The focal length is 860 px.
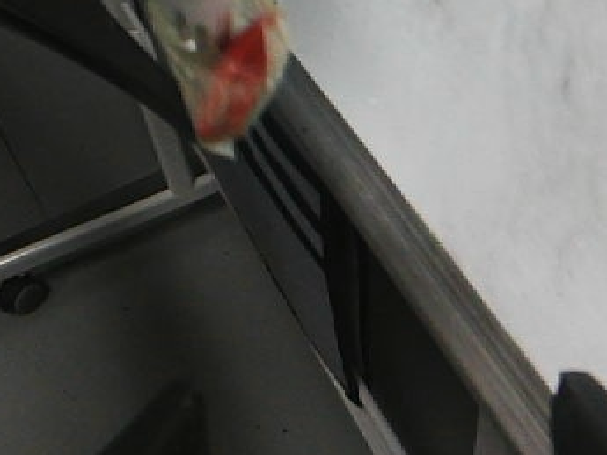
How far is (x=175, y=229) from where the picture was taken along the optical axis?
56.20 inches

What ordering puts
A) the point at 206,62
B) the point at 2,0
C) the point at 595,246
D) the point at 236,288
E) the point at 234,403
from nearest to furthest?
the point at 206,62 → the point at 2,0 → the point at 595,246 → the point at 234,403 → the point at 236,288

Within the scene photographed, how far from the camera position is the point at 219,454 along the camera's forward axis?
3.969 ft

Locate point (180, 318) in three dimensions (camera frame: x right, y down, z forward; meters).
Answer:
(-0.185, 0.138, 1.335)

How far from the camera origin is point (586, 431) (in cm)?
9.8

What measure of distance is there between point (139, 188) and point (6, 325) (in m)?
0.292

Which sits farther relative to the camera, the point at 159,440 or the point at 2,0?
the point at 2,0

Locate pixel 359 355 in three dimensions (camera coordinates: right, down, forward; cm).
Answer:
(4.1, 9.3, 62.4)

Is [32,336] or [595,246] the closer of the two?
[595,246]

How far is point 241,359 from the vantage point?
4.207 ft

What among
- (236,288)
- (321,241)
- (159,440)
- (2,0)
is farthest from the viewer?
(236,288)

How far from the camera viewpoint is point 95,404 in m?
1.279

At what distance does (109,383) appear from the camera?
50.91 inches

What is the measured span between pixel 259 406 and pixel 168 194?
0.362 m

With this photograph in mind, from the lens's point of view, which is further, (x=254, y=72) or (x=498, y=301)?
(x=498, y=301)

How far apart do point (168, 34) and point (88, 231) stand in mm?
1212

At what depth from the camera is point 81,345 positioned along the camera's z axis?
1.334 metres

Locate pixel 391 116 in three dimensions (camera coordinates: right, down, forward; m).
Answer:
(0.030, -0.038, 0.292)

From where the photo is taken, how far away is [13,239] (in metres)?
1.314

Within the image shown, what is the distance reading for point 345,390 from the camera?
2.181 ft

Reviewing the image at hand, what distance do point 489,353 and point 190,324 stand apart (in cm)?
110.6

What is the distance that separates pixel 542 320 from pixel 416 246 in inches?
1.99

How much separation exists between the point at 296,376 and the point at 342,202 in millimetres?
980
